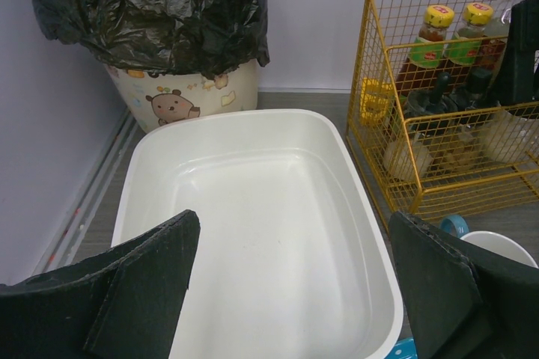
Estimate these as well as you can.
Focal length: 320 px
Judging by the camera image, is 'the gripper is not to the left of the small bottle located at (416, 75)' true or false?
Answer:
false
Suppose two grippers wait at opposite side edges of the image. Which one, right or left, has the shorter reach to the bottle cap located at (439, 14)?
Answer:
right
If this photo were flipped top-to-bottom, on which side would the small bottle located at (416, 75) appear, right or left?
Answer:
right
